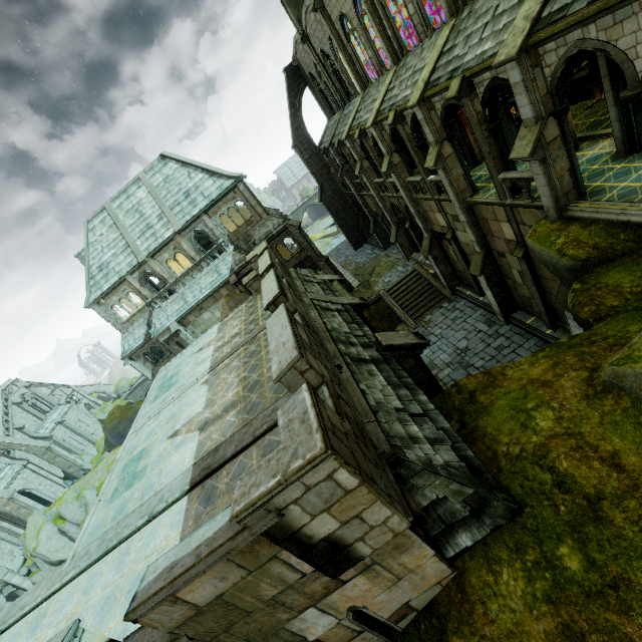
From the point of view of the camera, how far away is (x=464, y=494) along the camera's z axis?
16.9 feet

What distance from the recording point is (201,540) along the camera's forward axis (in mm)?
4133

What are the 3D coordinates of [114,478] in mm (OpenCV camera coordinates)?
(-7049, 5403, 10977)

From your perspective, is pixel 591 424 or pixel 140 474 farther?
pixel 140 474

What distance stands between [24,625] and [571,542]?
12444 millimetres

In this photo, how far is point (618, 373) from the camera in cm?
493

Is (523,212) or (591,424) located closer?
(591,424)

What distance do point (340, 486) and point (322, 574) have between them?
1.64 metres

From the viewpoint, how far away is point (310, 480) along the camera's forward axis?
3.61 m

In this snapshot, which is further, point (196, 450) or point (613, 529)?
point (196, 450)

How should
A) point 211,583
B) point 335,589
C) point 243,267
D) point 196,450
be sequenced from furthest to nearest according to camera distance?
1. point 243,267
2. point 196,450
3. point 335,589
4. point 211,583

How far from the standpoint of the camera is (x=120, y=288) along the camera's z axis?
30344 millimetres

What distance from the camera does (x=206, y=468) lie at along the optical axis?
7.98 m

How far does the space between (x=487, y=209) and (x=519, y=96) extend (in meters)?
6.46

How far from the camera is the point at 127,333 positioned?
31719mm

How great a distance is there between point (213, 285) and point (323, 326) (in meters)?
20.9

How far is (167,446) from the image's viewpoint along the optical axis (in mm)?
10305

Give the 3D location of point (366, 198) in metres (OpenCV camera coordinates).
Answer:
(4.63, -12.48, 32.59)

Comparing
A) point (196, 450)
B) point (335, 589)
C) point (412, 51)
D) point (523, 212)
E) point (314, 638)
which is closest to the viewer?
point (335, 589)

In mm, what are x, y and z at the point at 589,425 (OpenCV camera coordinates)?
(4196, 1639, 5020)

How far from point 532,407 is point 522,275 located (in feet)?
46.0

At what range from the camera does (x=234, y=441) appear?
809 centimetres

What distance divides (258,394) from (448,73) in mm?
14376
